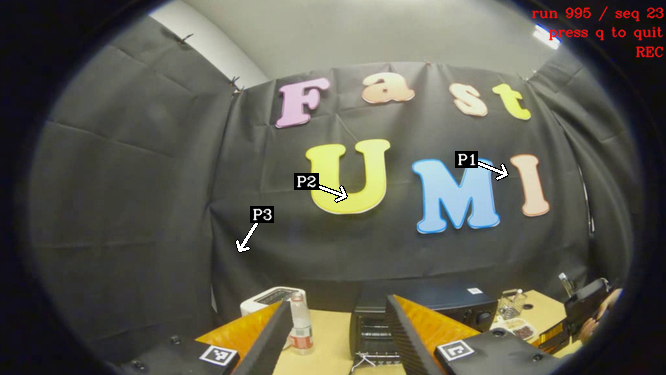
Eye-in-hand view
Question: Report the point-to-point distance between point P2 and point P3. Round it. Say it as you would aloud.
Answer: fifty-six centimetres

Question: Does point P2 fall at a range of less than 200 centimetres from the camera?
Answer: yes

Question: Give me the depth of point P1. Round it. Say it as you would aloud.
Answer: sixty-seven centimetres

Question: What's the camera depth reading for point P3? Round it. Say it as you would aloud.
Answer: eighty-four centimetres

